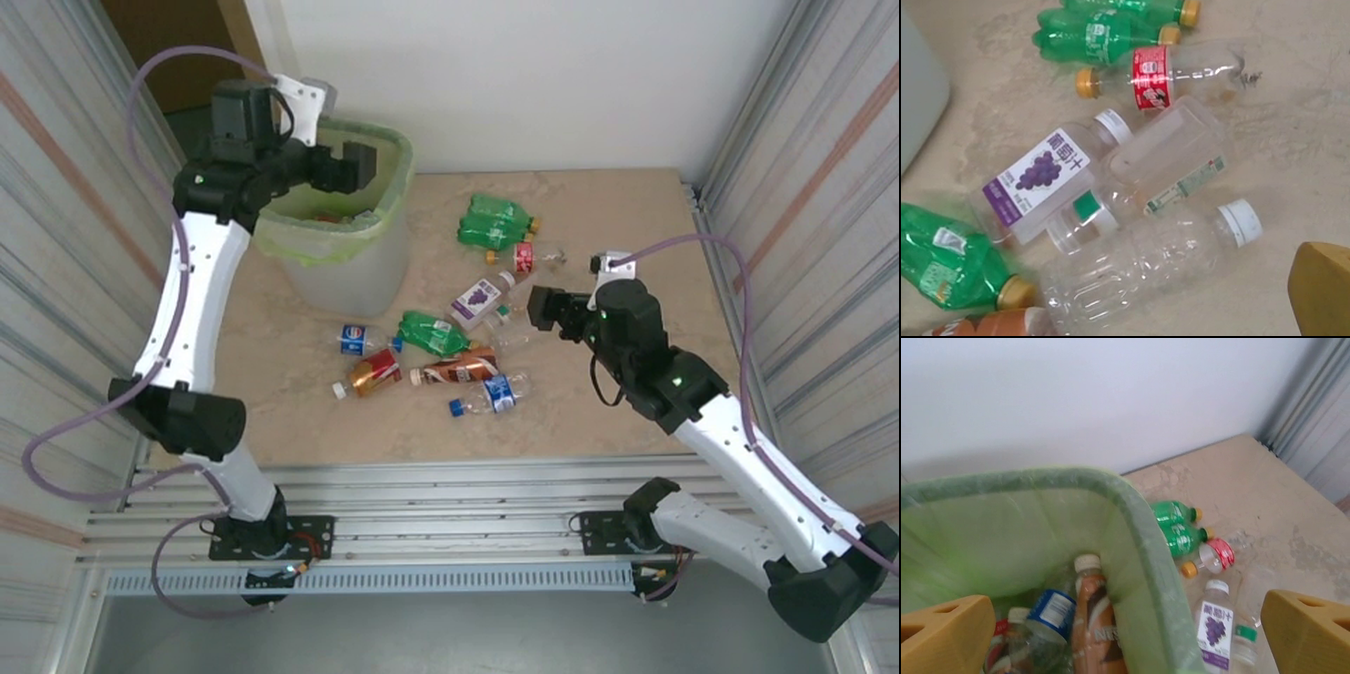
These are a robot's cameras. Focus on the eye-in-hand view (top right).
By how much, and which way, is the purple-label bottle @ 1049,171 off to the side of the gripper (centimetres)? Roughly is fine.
Approximately 2 cm to the left.
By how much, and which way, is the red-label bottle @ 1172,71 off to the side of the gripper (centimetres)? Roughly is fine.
Approximately 9 cm to the right.
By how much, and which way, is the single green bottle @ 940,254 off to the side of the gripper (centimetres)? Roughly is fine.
Approximately 11 cm to the left.
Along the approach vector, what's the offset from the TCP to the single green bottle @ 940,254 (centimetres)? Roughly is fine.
20 cm more.
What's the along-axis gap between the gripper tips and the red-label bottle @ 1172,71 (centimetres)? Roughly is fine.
That'd be 30 cm.
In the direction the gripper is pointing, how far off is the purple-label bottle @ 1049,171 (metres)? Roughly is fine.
About 0.25 m, forward only.
